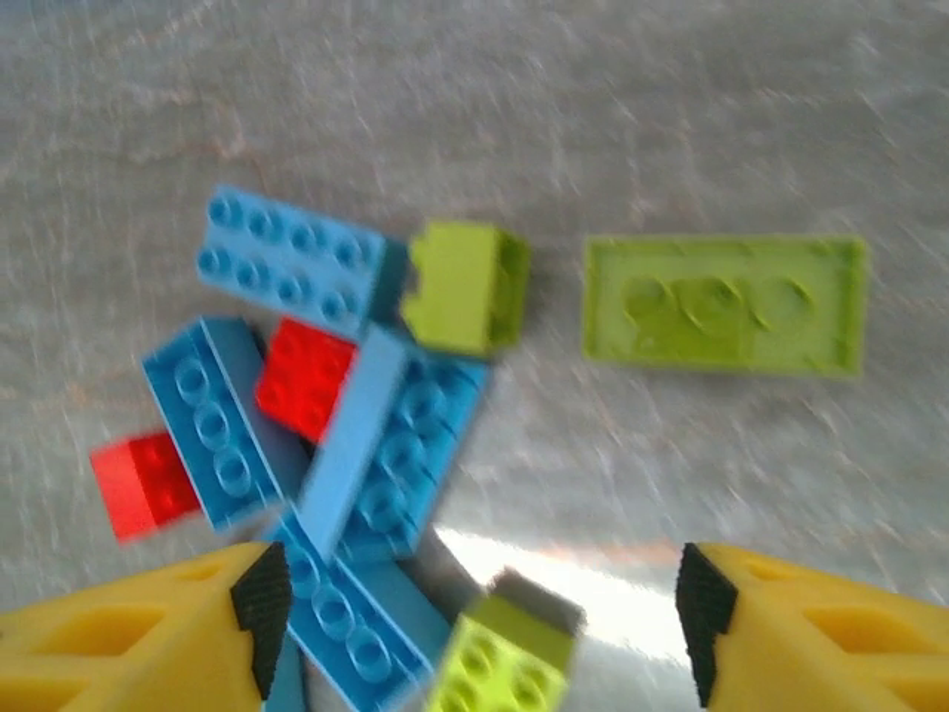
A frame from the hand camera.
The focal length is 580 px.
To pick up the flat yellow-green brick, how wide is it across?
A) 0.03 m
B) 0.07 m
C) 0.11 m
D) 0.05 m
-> A
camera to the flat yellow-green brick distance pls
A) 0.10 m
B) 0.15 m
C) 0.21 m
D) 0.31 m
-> B
